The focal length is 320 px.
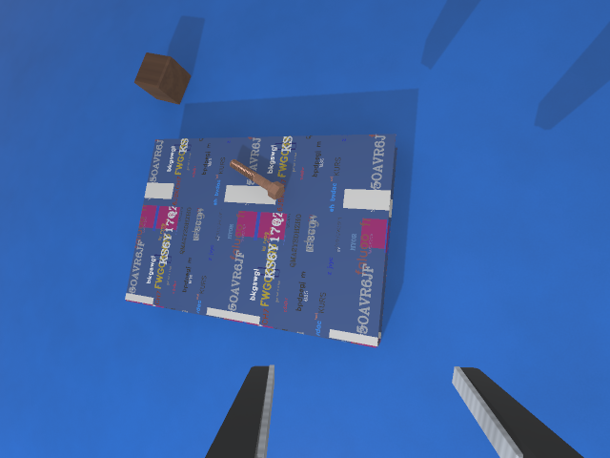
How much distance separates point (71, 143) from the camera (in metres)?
0.304

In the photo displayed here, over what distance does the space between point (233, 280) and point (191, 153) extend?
97mm

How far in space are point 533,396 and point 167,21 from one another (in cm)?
38.4

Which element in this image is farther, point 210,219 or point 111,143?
point 111,143

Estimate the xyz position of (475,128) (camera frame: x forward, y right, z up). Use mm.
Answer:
(194, 102, 60)

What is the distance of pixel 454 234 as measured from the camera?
0.188m

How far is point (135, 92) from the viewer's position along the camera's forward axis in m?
0.289

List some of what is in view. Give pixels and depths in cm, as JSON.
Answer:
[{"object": "cube", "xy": [162, 77], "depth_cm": 24.6}, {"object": "book", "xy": [265, 240], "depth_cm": 20.2}, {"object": "bolt", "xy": [259, 179], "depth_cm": 20.1}]

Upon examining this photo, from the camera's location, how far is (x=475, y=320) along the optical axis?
17.8 centimetres

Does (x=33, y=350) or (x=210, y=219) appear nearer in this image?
(x=210, y=219)

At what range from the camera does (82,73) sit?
0.315 m

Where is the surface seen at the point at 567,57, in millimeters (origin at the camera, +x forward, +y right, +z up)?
(185, 150, 98)

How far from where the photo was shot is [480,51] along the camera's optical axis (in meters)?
0.201

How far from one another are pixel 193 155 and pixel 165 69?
0.250 feet

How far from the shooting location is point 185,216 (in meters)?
0.224

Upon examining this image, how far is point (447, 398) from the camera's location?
6.93 inches

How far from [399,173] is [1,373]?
373 millimetres
